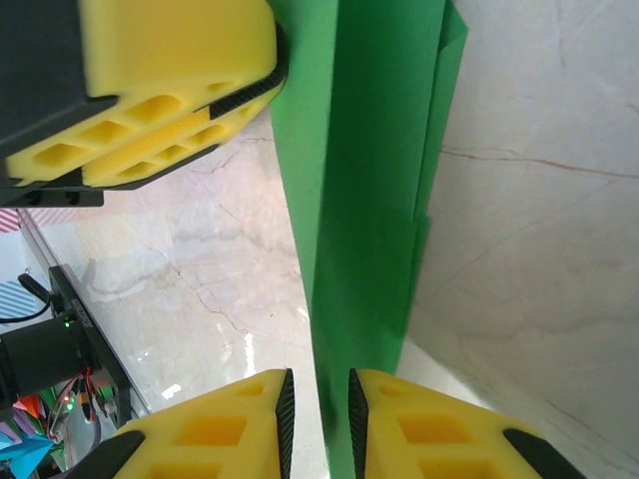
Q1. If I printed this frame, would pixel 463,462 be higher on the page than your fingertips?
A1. no

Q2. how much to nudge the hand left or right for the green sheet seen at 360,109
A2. right: 0.9 cm

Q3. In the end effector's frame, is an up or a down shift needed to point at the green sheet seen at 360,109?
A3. up

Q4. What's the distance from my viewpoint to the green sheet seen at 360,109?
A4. about 9.3 cm

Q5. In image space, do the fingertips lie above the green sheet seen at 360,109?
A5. no

